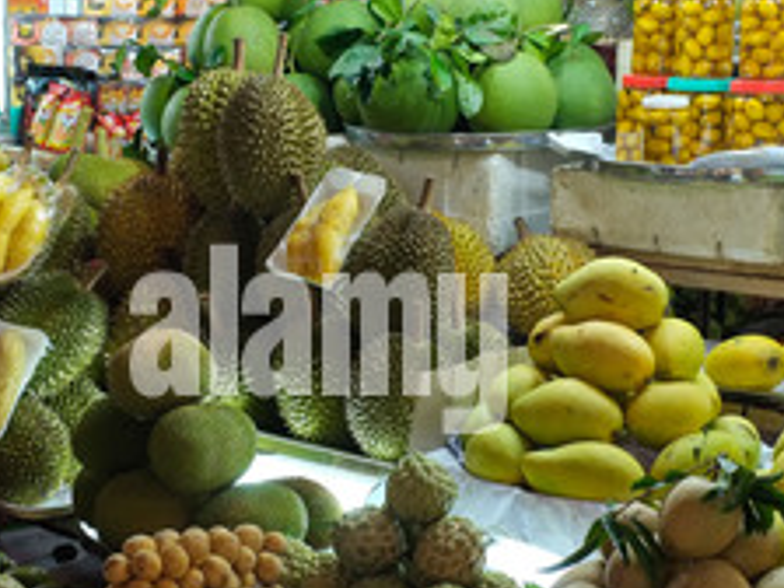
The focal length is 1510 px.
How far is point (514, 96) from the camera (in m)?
3.146
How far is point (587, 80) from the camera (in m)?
3.357
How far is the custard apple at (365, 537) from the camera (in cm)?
213.1
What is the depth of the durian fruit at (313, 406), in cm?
266.8
